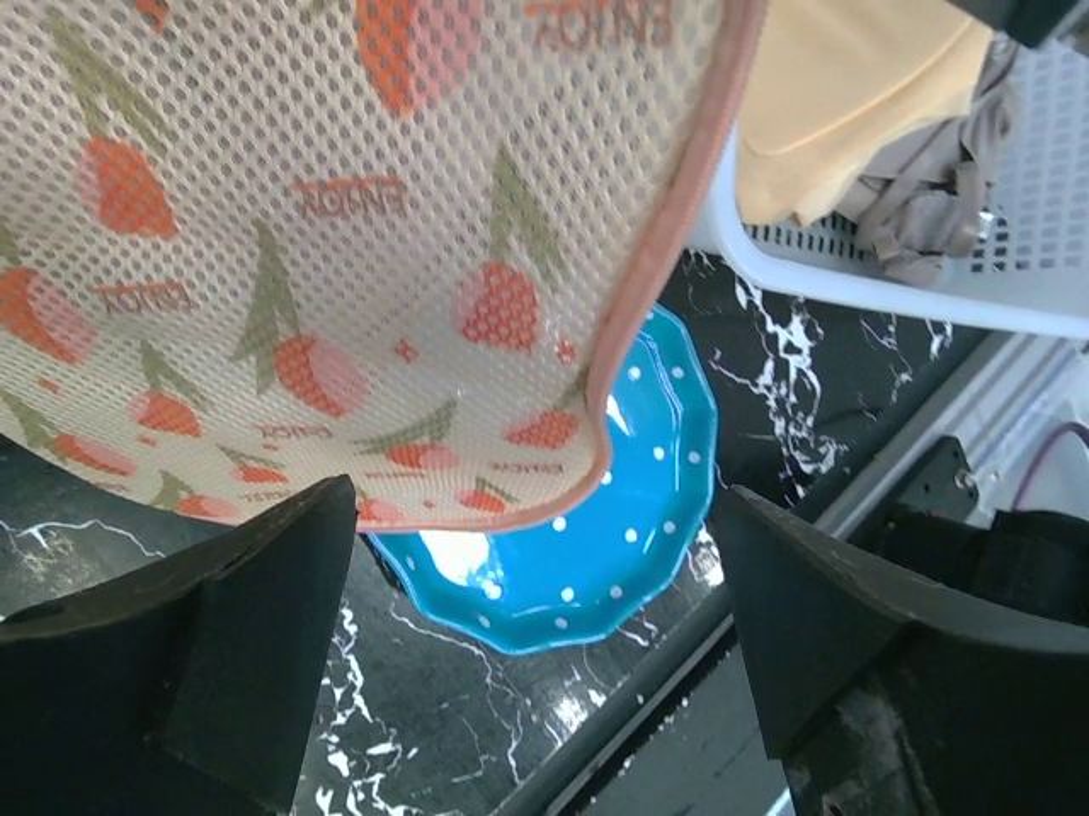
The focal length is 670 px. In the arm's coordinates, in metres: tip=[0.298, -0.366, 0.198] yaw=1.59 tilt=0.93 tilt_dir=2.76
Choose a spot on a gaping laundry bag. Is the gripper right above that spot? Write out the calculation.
Gaping laundry bag: pixel (364, 238)
Going straight down, the gripper lands at: (473, 478)
Offset right in the picture ≈ -0.040 m
Offset up in the picture ≈ 0.052 m
Picture right, in the arm's axes = (cos(yaw), sin(yaw)) = (cos(1.59), sin(1.59)) = (-0.019, 1.000)
Picture up, in the arm's axes = (-sin(yaw), cos(yaw)) = (-1.000, -0.019)
Move = offset right · picture right + offset up · picture up = -0.040 · (-0.019, 1.000) + 0.052 · (-1.000, -0.019) = (-0.051, -0.041) m
New position = tip + move = (0.298, -0.366) + (-0.051, -0.041) = (0.247, -0.407) m
Distance to move = √((-0.051)² + (-0.041)²) = 0.065 m
Lined up (within 0.02 m)? 0.065 ≥ 0.02, so no
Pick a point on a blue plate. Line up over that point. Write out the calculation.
Blue plate: pixel (562, 582)
Going straight down, the gripper lands at: (473, 478)
Offset right in the picture ≈ 0.104 m
Offset up in the picture ≈ -0.077 m
Picture right, in the arm's axes = (cos(yaw), sin(yaw)) = (cos(1.59), sin(1.59)) = (-0.019, 1.000)
Picture up, in the arm's axes = (-sin(yaw), cos(yaw)) = (-1.000, -0.019)
Move = offset right · picture right + offset up · picture up = 0.104 · (-0.019, 1.000) + (-0.077) · (-1.000, -0.019) = (0.075, 0.105) m
New position = tip + move = (0.298, -0.366) + (0.075, 0.105) = (0.373, -0.261) m
Distance to move = √(0.075² + 0.105²) = 0.129 m
Lined up before moving (within 0.02 m)? 0.129 ≥ 0.02, so no
